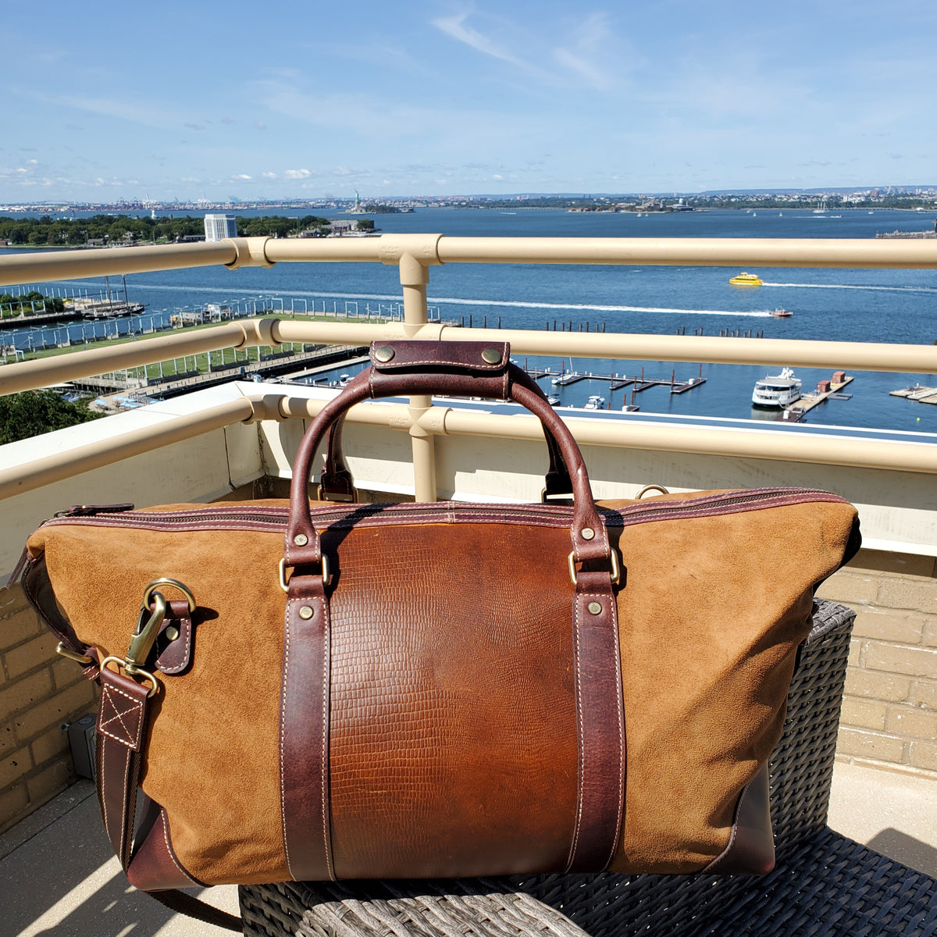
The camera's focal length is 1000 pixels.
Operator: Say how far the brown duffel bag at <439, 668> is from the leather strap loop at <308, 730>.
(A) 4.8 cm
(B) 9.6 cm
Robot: B
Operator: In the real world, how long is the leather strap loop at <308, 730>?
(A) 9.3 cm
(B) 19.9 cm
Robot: B
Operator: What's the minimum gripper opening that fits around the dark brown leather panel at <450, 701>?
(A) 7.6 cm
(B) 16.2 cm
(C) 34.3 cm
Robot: B
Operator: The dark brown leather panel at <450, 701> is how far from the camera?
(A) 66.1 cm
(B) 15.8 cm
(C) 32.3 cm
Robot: A
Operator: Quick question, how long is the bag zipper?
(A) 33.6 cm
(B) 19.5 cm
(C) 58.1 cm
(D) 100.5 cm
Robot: C
